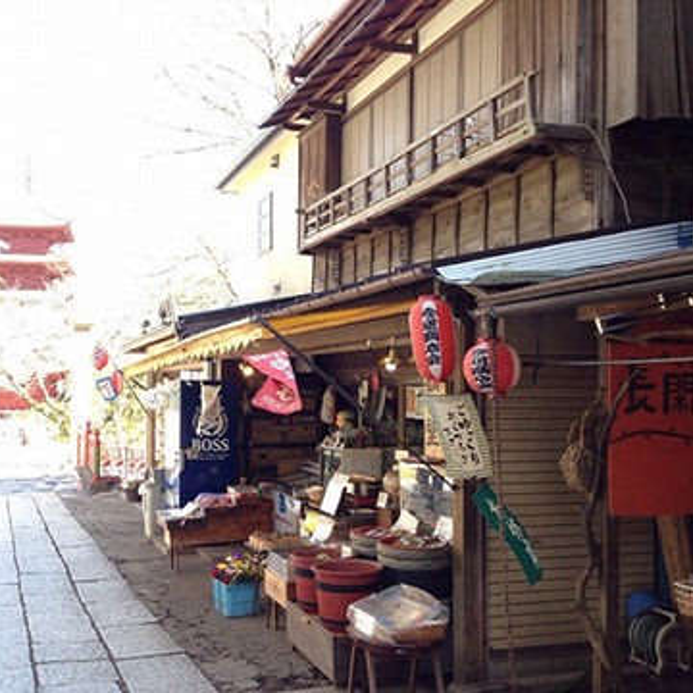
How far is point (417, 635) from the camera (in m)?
5.594
